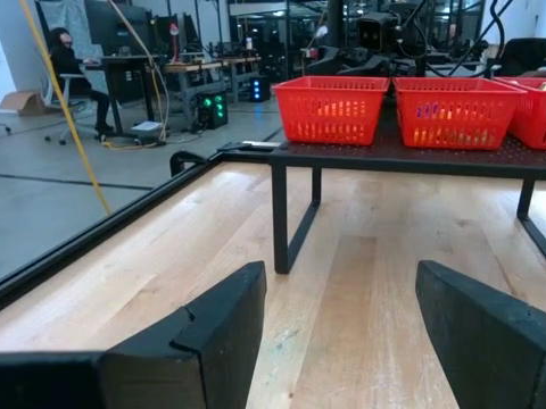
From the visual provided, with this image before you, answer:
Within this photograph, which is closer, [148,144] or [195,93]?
[148,144]

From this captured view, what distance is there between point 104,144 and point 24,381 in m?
4.889

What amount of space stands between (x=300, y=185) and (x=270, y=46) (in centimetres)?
617.9

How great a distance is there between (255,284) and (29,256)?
2.522 m

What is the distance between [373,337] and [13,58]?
6.924m

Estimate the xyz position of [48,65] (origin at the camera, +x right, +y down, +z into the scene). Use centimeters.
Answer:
(-63.5, -39.6, 110.9)

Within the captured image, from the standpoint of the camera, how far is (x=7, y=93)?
5.737 metres

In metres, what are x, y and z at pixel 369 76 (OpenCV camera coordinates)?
(0.137, -0.182, 0.514)

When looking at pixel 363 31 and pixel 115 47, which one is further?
pixel 115 47

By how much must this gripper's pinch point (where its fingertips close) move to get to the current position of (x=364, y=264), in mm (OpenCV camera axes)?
(85, 49, 309)

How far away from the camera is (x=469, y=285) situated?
0.081m

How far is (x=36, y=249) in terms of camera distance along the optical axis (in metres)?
2.260

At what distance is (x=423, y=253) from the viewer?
429 mm

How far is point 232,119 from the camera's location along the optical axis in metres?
5.434

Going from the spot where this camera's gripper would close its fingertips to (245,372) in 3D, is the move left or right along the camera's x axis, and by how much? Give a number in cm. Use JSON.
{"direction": "left", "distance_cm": 2.7}

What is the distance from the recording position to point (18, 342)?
1.119 feet

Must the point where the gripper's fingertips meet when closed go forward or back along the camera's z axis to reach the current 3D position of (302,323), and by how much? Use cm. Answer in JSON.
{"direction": "forward", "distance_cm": 22.8}

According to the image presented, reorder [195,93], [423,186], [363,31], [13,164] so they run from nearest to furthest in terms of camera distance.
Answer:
[363,31], [423,186], [13,164], [195,93]

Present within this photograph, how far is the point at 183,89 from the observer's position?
15.710ft

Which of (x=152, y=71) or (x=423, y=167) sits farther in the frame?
(x=152, y=71)

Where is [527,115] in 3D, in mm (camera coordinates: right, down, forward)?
(247, -87, 334)

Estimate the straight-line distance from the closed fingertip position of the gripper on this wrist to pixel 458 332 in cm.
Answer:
3.7

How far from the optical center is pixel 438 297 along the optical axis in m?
0.088

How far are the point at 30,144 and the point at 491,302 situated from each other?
5419 mm

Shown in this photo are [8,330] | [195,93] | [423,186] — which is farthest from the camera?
[195,93]

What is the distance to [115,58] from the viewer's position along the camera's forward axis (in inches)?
161.63

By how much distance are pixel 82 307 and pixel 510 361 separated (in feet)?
1.310
